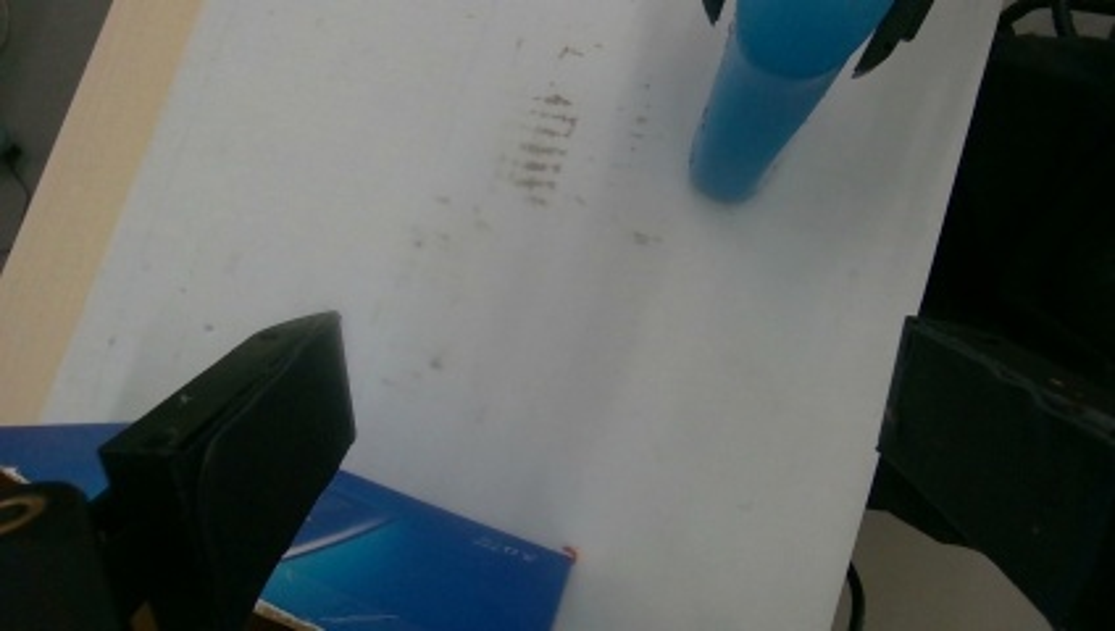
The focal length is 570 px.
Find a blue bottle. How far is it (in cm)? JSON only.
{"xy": [795, 38], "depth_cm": 19.0}
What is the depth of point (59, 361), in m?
0.379
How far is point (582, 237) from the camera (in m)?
0.347
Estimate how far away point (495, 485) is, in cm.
33.4
